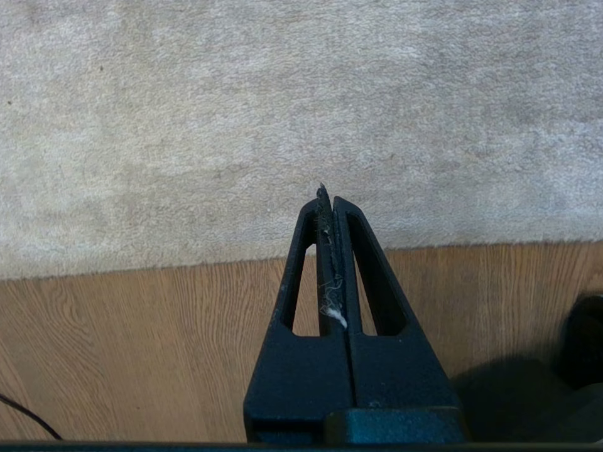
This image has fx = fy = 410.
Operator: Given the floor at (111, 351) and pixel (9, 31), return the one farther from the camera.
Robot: the floor at (111, 351)
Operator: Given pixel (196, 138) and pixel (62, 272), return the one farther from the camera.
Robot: pixel (62, 272)
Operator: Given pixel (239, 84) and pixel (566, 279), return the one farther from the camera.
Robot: pixel (566, 279)
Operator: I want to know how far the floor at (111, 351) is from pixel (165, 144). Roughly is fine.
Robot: 32 centimeters
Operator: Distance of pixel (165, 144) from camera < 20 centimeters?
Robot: no
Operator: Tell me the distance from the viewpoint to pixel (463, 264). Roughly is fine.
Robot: 49 centimeters
